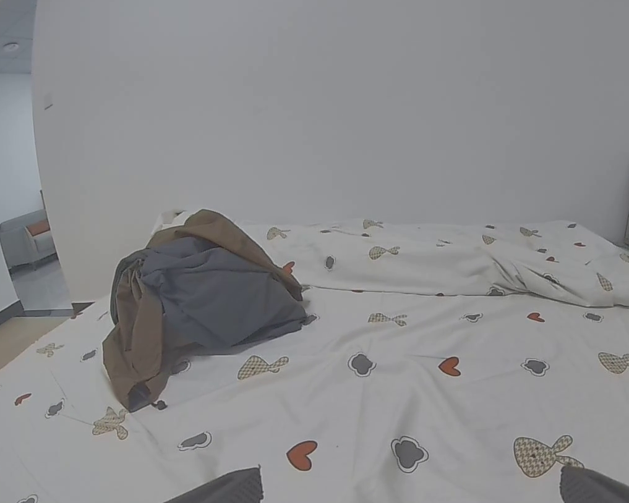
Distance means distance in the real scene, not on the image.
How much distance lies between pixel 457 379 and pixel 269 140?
1144mm

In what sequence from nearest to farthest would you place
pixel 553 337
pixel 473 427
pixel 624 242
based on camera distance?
pixel 473 427 → pixel 553 337 → pixel 624 242

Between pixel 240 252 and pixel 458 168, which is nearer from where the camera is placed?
pixel 240 252

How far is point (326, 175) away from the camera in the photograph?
1279mm

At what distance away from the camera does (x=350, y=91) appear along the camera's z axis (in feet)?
3.86

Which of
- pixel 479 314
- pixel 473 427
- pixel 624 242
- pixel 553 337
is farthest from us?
pixel 624 242

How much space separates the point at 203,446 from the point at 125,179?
4.824ft

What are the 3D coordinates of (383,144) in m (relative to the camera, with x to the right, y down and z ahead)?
(0.245, -0.411, 1.197)

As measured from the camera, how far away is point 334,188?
1.28 meters

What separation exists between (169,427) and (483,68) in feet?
4.55

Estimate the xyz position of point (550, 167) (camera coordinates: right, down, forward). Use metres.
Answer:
(0.905, -0.383, 1.056)

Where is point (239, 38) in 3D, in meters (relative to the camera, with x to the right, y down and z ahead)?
(-0.335, -0.847, 1.220)

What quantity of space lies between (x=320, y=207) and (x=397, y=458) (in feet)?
3.60

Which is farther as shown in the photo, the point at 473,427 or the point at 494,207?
the point at 494,207

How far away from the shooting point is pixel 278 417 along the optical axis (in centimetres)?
39.9

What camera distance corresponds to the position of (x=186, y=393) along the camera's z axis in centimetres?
48.2

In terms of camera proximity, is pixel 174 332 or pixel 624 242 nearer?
pixel 174 332

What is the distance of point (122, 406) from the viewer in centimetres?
45.3

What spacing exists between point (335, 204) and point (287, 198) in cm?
19.4

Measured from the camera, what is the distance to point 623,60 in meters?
0.85

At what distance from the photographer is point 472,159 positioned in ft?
3.70

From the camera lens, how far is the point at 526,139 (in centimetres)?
105.9

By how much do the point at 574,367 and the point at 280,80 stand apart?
1313mm
